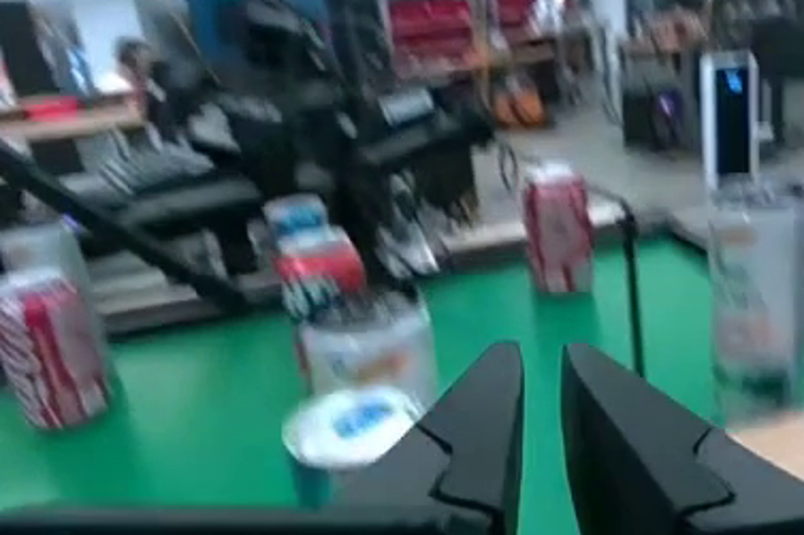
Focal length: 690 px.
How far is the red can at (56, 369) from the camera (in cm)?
54.9
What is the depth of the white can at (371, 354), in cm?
29.0
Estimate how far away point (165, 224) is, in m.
1.107
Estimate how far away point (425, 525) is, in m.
0.034
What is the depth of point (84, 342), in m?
0.556
